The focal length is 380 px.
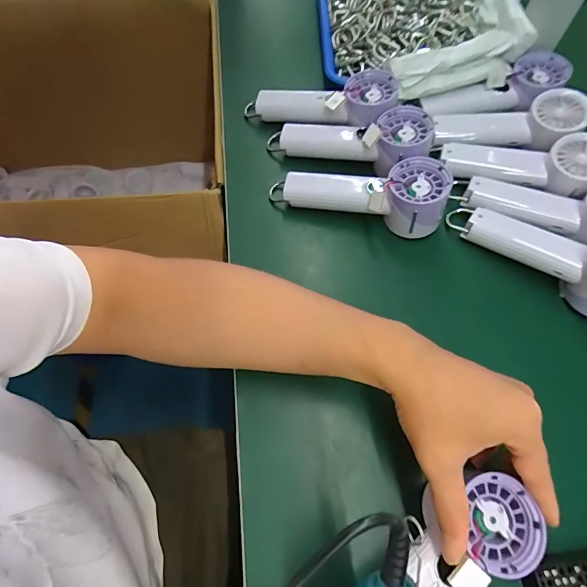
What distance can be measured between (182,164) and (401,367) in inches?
36.42

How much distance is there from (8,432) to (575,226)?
542 millimetres

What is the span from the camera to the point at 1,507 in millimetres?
240

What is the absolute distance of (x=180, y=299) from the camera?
0.976ft

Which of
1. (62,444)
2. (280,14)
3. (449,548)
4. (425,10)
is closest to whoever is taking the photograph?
(449,548)

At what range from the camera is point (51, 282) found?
25.6cm

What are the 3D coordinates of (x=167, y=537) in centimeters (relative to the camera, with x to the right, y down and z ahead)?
(-13.8, 26.8, 42.2)

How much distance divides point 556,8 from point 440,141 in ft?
0.639

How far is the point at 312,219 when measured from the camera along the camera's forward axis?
1.464 feet

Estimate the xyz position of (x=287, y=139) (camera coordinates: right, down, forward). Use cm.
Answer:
(-0.7, -18.9, 47.3)

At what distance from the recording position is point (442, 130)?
473 millimetres

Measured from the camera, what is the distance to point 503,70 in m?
0.480

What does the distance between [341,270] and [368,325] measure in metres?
0.140

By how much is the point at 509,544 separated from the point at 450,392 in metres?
0.118

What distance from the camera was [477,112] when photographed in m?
0.490

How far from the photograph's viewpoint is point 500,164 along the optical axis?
1.467 ft

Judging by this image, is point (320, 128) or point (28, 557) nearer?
point (28, 557)

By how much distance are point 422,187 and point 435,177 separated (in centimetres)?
1.9

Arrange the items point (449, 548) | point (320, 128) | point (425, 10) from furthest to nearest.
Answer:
1. point (425, 10)
2. point (320, 128)
3. point (449, 548)

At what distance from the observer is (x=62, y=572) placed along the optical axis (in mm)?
280

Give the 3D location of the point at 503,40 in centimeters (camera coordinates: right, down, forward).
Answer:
(25.9, -31.2, 47.3)

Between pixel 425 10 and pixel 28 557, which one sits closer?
pixel 28 557
